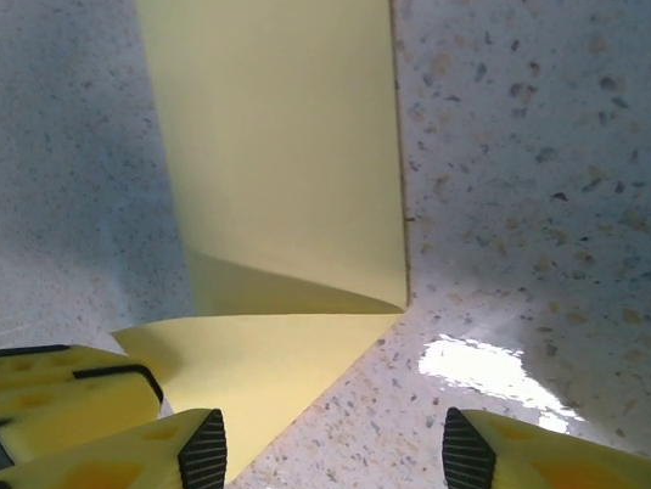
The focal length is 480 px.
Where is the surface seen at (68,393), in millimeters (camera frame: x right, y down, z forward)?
(-70, 41, 128)

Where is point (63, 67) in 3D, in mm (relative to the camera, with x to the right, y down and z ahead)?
(-119, -81, 218)

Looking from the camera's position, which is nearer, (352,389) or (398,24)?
(398,24)

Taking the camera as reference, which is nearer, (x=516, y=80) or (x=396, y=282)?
(x=516, y=80)

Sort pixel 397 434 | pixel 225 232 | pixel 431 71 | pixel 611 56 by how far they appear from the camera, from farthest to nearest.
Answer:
pixel 225 232 > pixel 397 434 > pixel 431 71 > pixel 611 56

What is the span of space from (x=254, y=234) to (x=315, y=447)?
0.239 ft

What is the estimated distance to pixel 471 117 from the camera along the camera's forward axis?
96mm

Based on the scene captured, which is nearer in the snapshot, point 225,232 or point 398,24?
point 398,24

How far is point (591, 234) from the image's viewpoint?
0.086 m

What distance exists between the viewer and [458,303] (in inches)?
4.25

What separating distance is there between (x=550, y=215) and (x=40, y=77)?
0.250 m

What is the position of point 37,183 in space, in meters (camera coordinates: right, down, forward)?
(-0.168, -0.036, 0.277)

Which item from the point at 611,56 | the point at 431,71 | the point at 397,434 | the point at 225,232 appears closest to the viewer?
the point at 611,56

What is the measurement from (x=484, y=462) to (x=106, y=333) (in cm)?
23.7

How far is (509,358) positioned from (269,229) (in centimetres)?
7.8

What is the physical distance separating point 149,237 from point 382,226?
4.74 inches

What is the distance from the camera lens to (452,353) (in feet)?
0.367

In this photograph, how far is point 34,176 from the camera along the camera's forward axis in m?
0.278

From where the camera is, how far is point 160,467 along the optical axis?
66 mm

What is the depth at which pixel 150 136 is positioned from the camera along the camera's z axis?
18.1cm

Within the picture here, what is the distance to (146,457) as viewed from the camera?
2.73 inches

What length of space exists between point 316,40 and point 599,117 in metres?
0.068

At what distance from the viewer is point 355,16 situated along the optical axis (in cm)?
10.9
